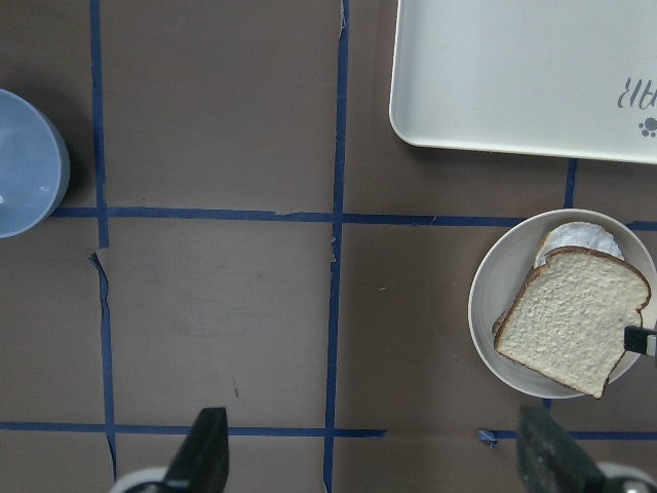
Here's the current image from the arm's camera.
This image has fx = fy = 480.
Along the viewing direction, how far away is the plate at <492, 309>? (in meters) 0.505 m
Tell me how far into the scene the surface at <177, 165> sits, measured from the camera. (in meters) 0.479 m
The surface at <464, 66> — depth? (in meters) 0.471 m
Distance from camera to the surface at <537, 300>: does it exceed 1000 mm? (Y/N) N
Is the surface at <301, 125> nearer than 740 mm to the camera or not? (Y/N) Y
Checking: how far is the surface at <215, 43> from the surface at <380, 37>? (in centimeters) 16.1 cm
